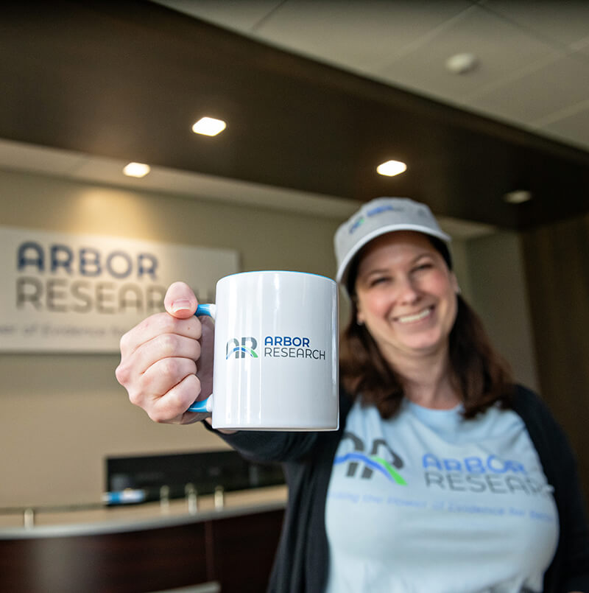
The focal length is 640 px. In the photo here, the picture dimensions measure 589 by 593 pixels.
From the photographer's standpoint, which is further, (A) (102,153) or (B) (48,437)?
(B) (48,437)

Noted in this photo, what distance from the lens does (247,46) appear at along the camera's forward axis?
2400mm

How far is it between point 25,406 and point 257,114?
7.87 feet

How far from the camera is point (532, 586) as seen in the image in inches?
46.2

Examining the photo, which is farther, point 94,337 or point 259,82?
point 94,337

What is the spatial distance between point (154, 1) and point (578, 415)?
14.9ft

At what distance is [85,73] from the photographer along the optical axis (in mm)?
2238

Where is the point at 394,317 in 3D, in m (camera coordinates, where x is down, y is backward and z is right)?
(0.04, -1.32, 0.21)

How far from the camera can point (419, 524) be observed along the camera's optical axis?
3.72 ft

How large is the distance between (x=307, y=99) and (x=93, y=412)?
2580mm

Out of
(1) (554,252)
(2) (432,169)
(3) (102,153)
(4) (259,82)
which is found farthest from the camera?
(1) (554,252)

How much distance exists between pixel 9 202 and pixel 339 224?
2.62m

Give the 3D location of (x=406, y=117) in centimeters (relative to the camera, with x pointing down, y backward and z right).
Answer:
(-81, -292, 51)

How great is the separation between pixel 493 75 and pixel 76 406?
310 centimetres

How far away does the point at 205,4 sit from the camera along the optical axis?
2199mm

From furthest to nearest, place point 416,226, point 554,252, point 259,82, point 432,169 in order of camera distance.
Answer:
point 554,252, point 432,169, point 259,82, point 416,226

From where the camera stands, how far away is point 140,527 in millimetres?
2344

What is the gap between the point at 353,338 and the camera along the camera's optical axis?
1.50 meters

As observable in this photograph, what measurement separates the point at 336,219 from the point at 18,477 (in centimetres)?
310

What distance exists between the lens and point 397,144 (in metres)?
3.15

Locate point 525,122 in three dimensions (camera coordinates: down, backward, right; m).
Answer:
(-0.93, -3.45, 1.24)

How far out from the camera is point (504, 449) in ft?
4.17

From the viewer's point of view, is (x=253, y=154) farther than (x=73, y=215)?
No
